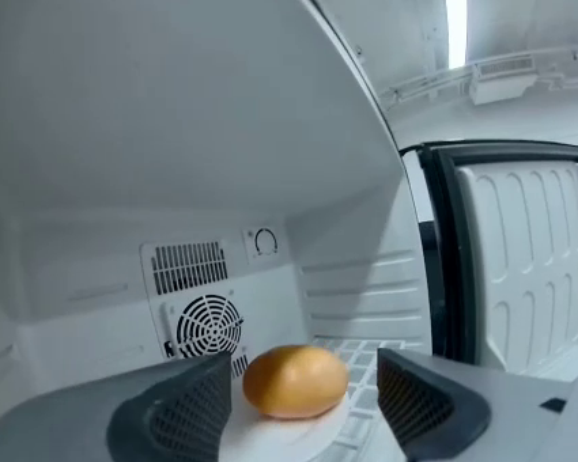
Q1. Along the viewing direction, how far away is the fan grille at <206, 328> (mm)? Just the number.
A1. 200

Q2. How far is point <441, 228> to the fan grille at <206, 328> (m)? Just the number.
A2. 0.305

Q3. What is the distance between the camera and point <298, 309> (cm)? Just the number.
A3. 33.7

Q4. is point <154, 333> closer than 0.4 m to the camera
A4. Yes

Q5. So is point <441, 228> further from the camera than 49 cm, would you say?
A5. No

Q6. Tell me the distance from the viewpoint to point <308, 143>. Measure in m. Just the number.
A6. 0.141

